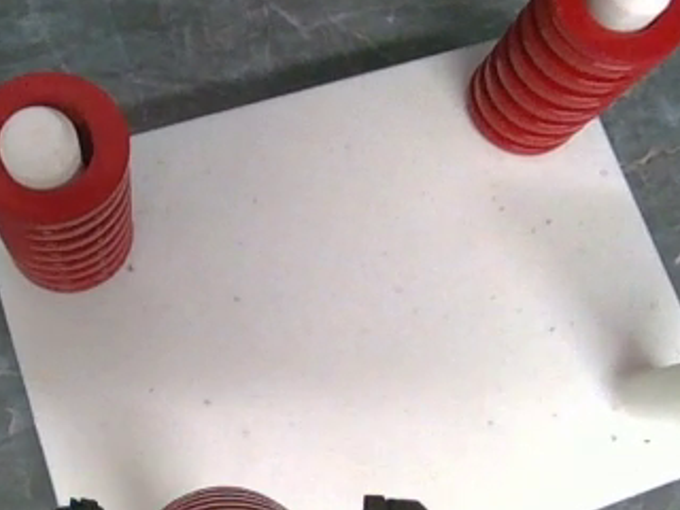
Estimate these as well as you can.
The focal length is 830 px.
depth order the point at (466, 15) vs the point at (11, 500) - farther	The point at (466, 15).
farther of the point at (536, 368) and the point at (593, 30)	The point at (536, 368).
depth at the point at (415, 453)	19.5 centimeters.
